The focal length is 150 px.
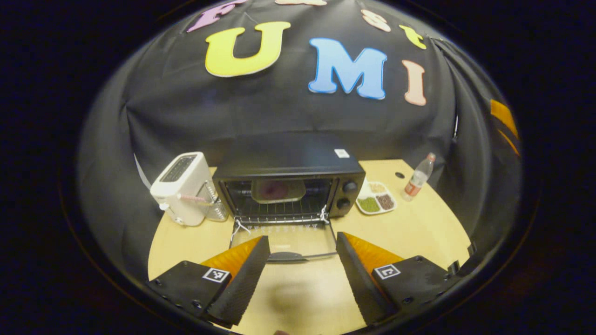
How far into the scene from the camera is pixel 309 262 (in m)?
0.294

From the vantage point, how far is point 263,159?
34.4 cm

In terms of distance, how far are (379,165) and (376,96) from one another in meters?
0.376

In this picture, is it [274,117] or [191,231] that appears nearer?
[191,231]

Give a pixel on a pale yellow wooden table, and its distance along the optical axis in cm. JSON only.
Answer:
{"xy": [419, 228], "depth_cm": 34.2}

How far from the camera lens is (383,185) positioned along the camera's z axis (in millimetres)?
520

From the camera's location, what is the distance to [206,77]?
0.361 m

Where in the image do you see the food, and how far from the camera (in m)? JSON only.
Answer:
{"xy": [278, 190], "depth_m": 0.424}

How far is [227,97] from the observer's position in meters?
0.439

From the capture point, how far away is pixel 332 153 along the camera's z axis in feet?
1.243

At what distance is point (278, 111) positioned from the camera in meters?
0.514

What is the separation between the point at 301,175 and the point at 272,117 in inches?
13.60

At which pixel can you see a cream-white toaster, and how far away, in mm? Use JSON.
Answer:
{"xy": [182, 188], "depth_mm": 300}

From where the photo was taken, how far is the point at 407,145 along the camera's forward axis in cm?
68.8

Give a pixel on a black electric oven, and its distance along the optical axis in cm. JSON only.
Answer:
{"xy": [288, 163], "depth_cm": 33.3}

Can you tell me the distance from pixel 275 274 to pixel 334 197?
0.852 feet

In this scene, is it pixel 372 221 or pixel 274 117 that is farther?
pixel 274 117

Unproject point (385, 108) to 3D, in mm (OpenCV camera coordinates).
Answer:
(389, -323, 539)

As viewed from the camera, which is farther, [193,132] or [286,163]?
[193,132]

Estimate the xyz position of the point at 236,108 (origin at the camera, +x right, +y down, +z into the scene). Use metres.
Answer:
(-0.236, -0.263, 0.476)

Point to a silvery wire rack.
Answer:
(279, 211)

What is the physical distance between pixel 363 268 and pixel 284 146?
37.6cm

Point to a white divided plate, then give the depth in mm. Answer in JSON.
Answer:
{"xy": [375, 199], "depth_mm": 458}
